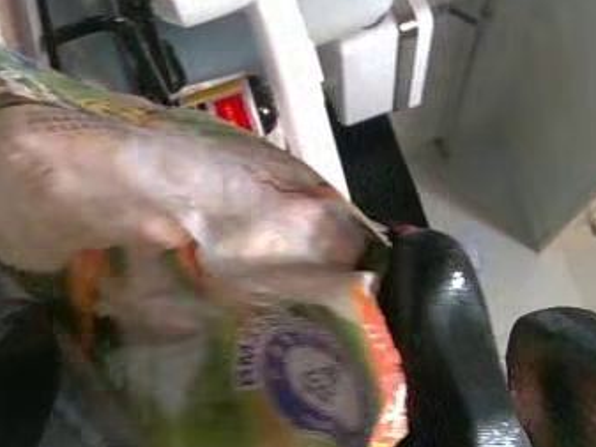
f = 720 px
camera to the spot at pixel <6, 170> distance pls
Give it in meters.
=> 0.098
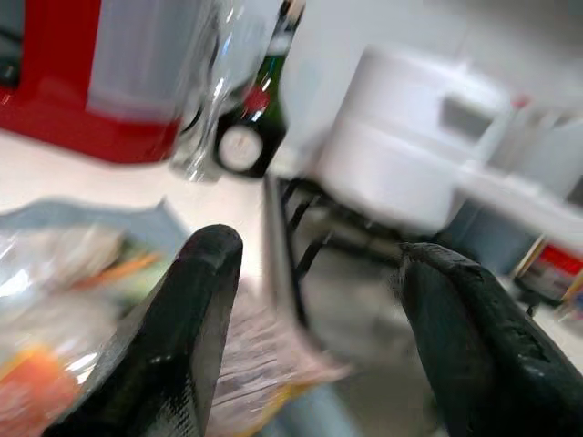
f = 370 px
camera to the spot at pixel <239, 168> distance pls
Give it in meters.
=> 0.487
